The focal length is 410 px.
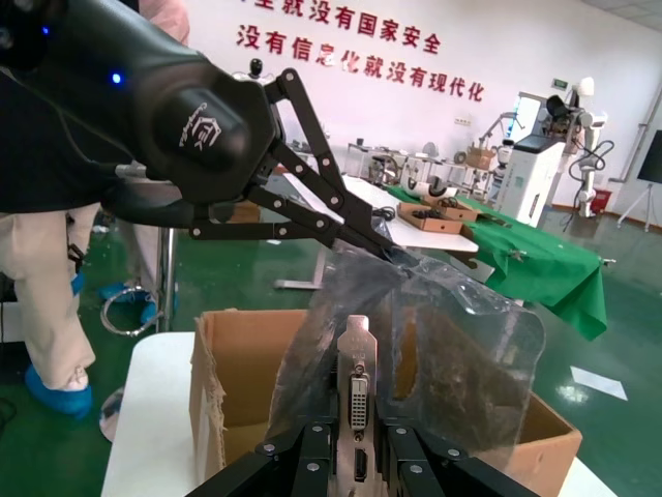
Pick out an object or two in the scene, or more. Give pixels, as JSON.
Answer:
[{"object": "silver bracket", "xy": [358, 400]}]

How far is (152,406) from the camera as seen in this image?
52.3 centimetres

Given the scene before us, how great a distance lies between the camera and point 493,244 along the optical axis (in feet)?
5.294

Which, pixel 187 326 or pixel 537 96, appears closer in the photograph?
pixel 187 326

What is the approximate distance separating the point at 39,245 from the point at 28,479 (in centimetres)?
65.2

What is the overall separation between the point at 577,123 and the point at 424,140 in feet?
14.186

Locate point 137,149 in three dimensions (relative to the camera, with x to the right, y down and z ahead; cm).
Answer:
(-11.3, -5.8, 23.1)

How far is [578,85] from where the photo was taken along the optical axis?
9.532 ft

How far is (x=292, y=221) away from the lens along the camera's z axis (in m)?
0.240

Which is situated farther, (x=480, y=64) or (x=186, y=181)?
(x=480, y=64)

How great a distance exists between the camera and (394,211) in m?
1.767

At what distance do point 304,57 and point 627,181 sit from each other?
21.064 ft

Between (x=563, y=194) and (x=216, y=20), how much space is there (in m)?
6.293

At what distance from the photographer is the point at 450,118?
7084mm

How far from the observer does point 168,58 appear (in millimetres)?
221

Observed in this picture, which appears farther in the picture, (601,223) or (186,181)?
(601,223)

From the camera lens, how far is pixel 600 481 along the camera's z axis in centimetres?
52.7

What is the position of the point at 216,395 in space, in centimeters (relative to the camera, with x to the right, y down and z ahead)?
(-9.7, 12.0, 33.7)
